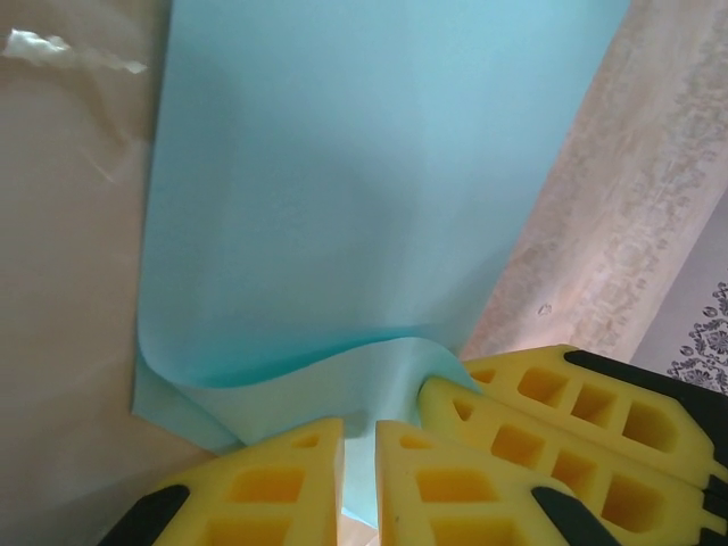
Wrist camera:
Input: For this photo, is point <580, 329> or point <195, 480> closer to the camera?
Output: point <195, 480>
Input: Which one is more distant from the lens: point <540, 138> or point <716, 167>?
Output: point <716, 167>
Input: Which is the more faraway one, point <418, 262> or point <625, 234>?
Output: point <625, 234>
